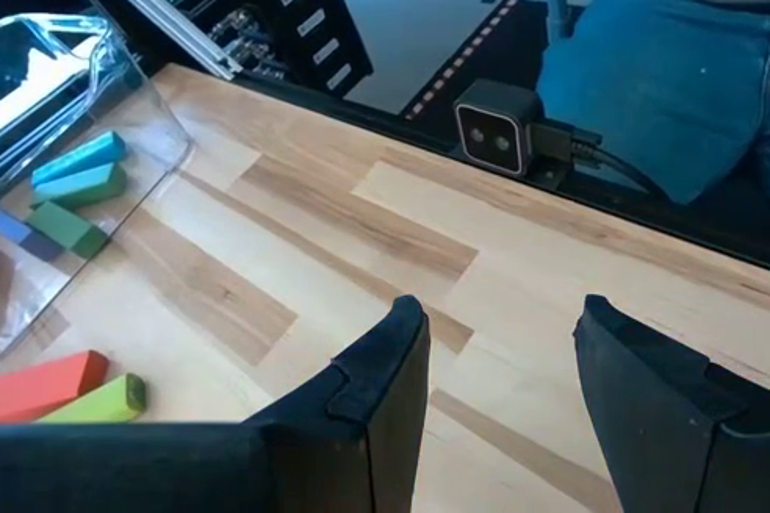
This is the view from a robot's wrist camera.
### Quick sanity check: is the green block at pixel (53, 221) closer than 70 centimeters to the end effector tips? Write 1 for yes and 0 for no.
1

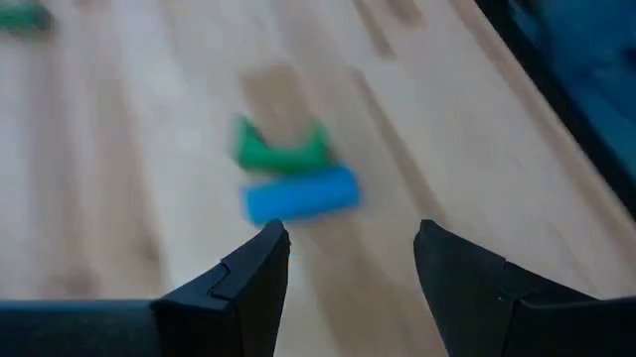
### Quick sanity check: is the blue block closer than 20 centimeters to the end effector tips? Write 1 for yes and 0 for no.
1

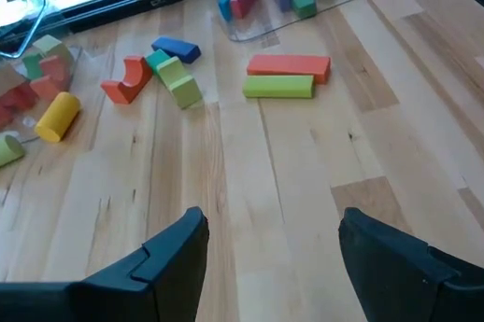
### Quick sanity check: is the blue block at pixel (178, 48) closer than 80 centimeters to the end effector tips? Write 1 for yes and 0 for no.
1

